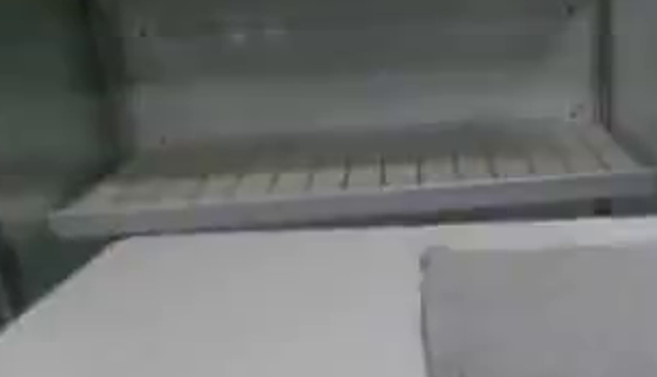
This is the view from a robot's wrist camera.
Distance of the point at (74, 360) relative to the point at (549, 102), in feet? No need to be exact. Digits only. 4
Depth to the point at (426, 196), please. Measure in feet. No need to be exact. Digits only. 3
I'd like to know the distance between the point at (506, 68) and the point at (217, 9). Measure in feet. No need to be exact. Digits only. 2
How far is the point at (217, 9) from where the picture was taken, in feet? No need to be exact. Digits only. 5
